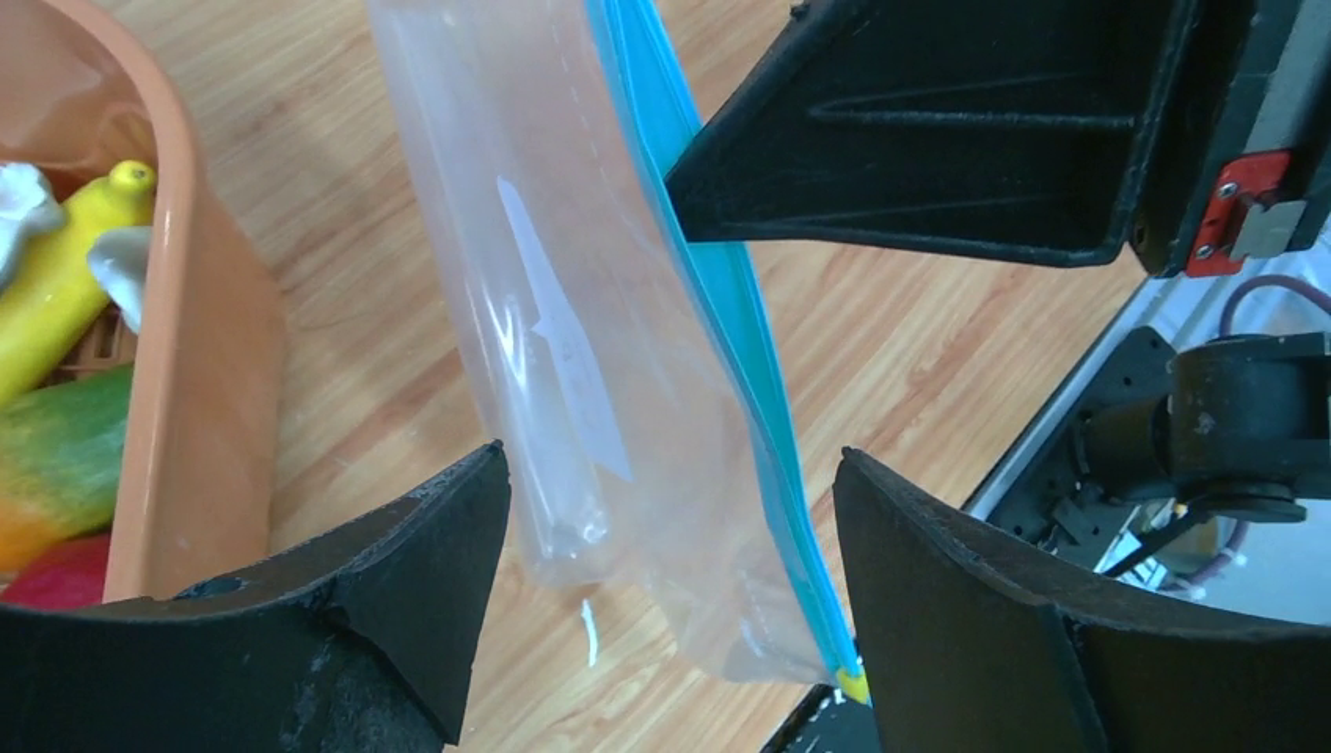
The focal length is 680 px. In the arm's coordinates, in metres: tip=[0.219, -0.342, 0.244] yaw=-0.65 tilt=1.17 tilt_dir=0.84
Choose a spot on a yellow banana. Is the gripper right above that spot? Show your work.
Yellow banana: pixel (63, 275)
Spot straight below the gripper: (587, 526)
Offset right in the image ≈ -0.227 m
Offset up in the image ≈ 0.092 m
Image right, in the arm's axes = (cos(yaw), sin(yaw)) = (cos(-0.65), sin(-0.65)) = (0.796, -0.605)
Image up, in the arm's axes = (-sin(yaw), cos(yaw)) = (0.605, 0.796)
Move = offset right * image right + offset up * image up = -0.227 * (0.796, -0.605) + 0.092 * (0.605, 0.796) = (-0.125, 0.211) m
Goal = tip + move = (0.219, -0.342) + (-0.125, 0.211) = (0.094, -0.131) m
Distance to move = sqrt((-0.125)^2 + 0.211^2) = 0.245 m
Lined up (within 0.02 m)? 0.245 >= 0.02, so no
